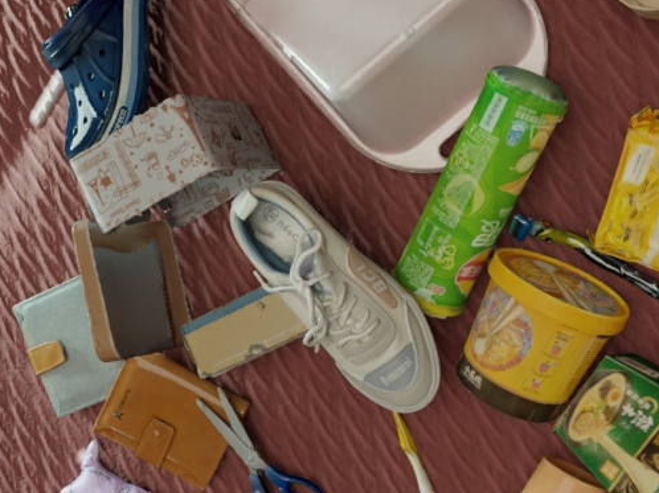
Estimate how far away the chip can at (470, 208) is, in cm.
104.2
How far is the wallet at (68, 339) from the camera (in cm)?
126.6
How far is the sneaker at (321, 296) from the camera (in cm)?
102.6
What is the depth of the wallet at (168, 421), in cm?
121.2
